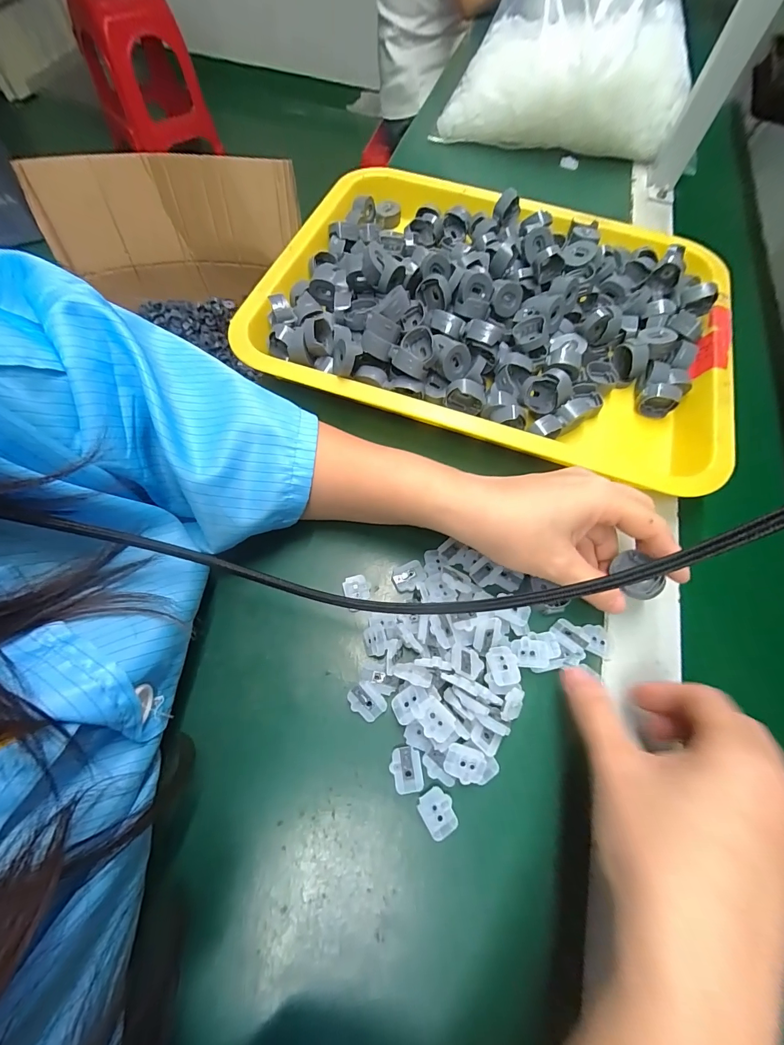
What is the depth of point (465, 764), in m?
0.204
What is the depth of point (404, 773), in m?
0.208
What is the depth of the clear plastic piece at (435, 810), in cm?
20.3
